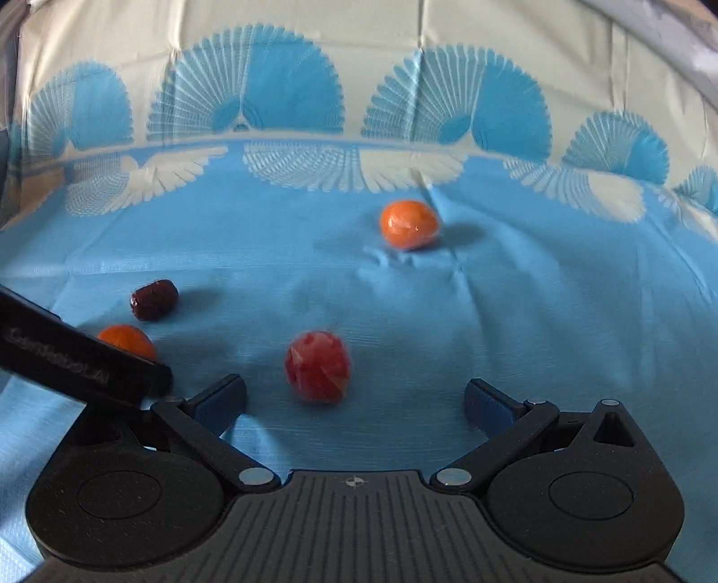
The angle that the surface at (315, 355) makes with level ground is 11°.
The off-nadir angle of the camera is 48°.
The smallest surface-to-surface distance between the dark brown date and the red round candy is 8.8 cm.
